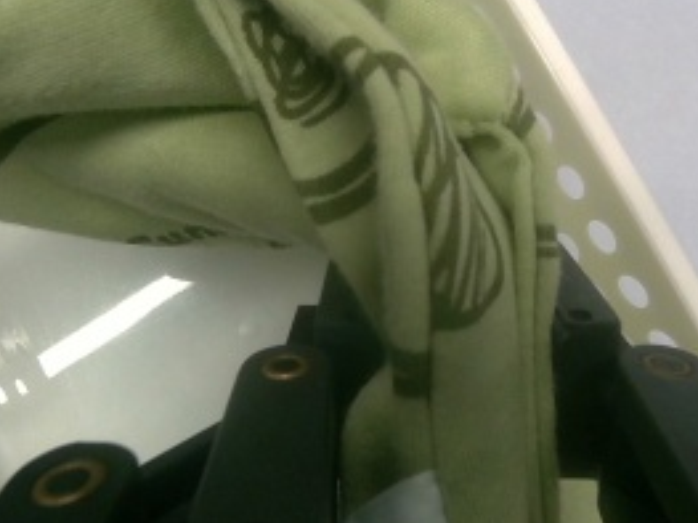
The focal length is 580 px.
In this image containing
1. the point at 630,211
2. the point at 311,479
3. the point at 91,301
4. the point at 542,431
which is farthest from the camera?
the point at 91,301

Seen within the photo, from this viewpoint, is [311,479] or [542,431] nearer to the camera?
[311,479]

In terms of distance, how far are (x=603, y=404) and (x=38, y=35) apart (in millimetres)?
85

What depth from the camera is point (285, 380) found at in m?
0.072

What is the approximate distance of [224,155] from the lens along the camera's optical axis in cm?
7.8

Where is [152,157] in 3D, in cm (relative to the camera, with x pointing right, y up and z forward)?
(-2.7, 1.4, 8.1)

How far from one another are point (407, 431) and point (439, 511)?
0.010 metres

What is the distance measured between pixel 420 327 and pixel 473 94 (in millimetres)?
31

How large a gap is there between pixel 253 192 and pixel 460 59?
0.032m

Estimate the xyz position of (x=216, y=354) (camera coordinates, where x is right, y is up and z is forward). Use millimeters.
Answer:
(-39, -27, 175)

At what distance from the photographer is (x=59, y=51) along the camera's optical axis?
2.80 inches

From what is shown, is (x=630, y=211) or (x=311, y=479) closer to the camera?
(x=311, y=479)

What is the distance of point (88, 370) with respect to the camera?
0.170m

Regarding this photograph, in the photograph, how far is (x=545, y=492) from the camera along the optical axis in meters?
0.075

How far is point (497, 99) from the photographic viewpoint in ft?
0.238

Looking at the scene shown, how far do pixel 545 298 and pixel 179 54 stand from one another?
56mm

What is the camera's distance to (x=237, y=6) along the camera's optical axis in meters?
0.066

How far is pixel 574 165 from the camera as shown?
0.403 feet

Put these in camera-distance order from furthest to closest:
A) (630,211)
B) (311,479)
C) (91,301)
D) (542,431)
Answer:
(91,301) > (630,211) > (542,431) > (311,479)

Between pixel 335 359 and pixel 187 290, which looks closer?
pixel 335 359

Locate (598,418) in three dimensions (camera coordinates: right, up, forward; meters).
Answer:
(0.034, -0.021, 0.076)

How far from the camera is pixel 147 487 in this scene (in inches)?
2.60

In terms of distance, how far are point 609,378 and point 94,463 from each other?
6.2 centimetres
